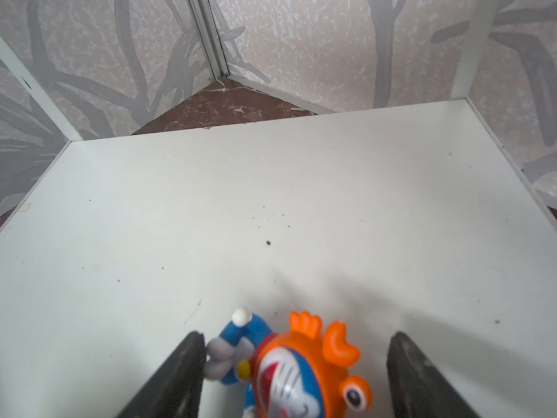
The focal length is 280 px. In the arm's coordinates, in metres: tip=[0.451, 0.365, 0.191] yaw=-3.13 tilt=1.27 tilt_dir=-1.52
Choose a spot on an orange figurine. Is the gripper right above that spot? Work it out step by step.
Orange figurine: pixel (306, 378)
Spot straight below the gripper: (289, 344)
Gap right in the image ≈ 0.006 m
Gap up in the image ≈ -0.012 m
Image right, in the arm's axes = (cos(yaw), sin(yaw)) = (cos(-3.13), sin(-3.13)) = (-1.000, -0.012)
Image up, in the arm's axes = (-sin(yaw), cos(yaw)) = (0.012, -1.000)
Move = gap right × image right + gap up × image up = 0.006 × (-1.000, -0.012) + (-0.012) × (0.012, -1.000) = (-0.006, 0.012) m
Goal = tip + move = (0.451, 0.365) + (-0.006, 0.012) = (0.445, 0.377) m
Length of the move = √((-0.006)² + 0.012²) = 0.013 m
Lined up (within 0.02 m)? 0.013 < 0.02, so yes
